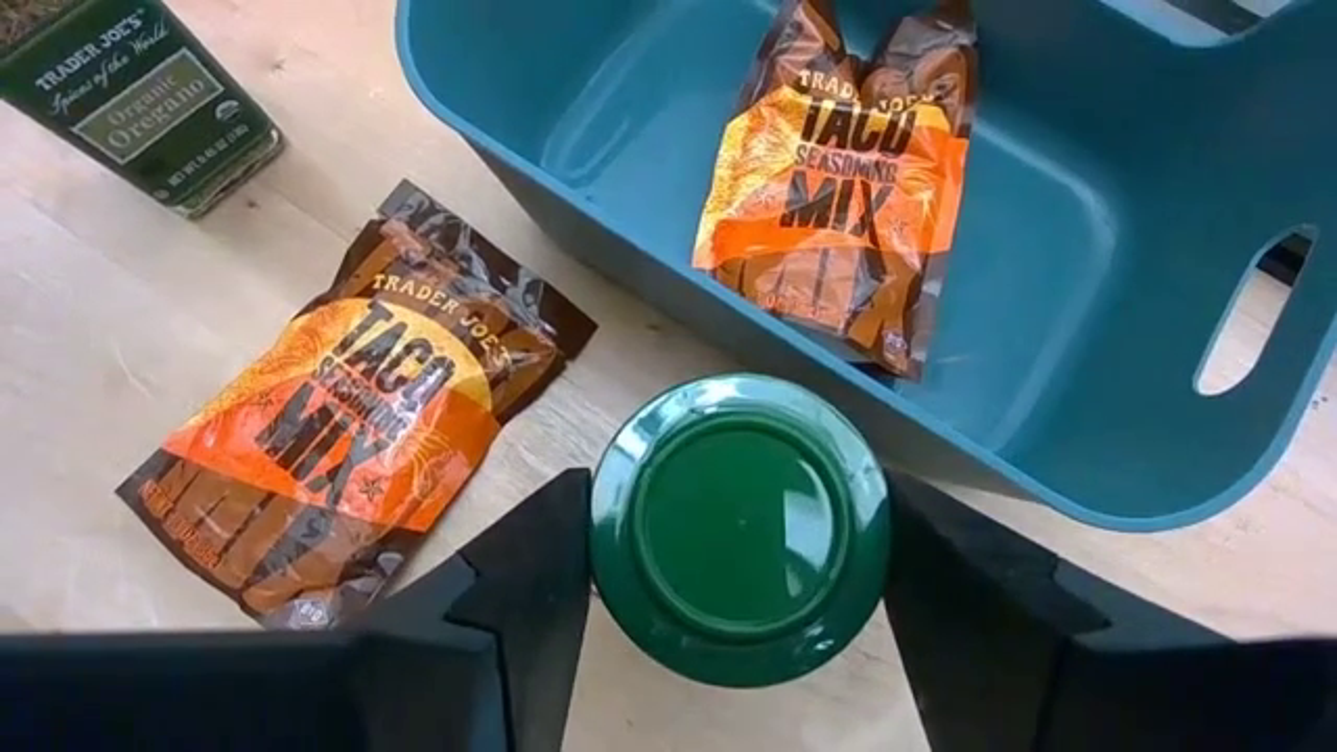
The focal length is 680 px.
Prompt: Please work out how wide the packet at (295, 489) is. In cm, please.
Response: 7.1 cm

Prompt: Range to the blue bin at (1154, 147)? In cm, please.
Response: 19.8 cm

Prompt: what is distance of the dark-green jar at (740, 535) to the camera
In cm, please.
Response: 9.2 cm

Prompt: Report the depth value at the packet at (295, 489). In cm, please.
Response: 18.6 cm

Prompt: How far is the blue bin at (1154, 147) from the packet at (295, 489)? In cm, please.
Response: 26.7 cm

